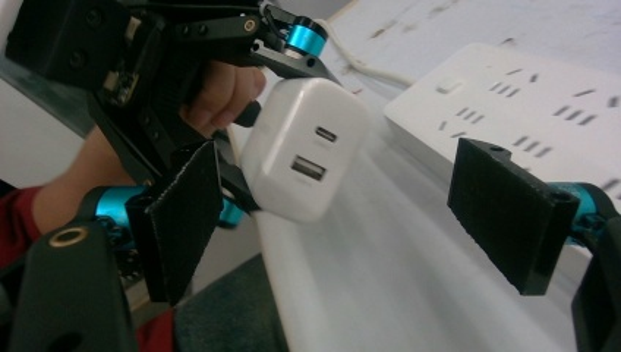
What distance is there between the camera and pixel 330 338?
0.584ft

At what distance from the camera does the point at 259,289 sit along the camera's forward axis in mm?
369

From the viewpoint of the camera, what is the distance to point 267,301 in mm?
355

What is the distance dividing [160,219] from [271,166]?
4.0 centimetres

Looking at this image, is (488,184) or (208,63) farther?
(208,63)

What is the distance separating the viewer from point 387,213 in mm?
213

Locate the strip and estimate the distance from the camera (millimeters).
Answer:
(529, 103), 173 millimeters

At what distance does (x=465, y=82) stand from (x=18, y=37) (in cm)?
23.3

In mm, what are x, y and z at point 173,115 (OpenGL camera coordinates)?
(-71, 31, -165)

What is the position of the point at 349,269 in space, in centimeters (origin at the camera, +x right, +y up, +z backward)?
(2.5, -5.9, -20.1)

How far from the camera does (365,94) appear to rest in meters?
0.32

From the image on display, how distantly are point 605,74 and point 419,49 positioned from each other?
7.23 inches

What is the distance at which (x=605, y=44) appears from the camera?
0.21 metres

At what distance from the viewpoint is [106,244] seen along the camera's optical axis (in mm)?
64

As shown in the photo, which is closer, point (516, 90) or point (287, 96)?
point (287, 96)

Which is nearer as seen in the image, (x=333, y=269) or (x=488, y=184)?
(x=488, y=184)

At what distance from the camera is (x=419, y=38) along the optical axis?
13.25 inches

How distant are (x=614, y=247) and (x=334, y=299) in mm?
150
